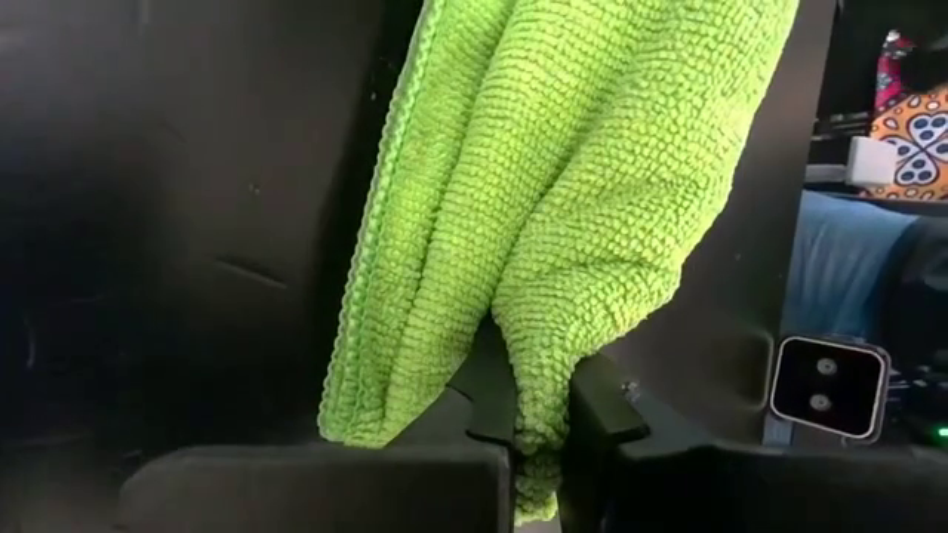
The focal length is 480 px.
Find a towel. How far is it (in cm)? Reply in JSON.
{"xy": [573, 102], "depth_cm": 9.9}
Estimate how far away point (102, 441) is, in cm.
7.6
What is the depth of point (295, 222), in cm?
9.1
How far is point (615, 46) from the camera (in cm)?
9.7
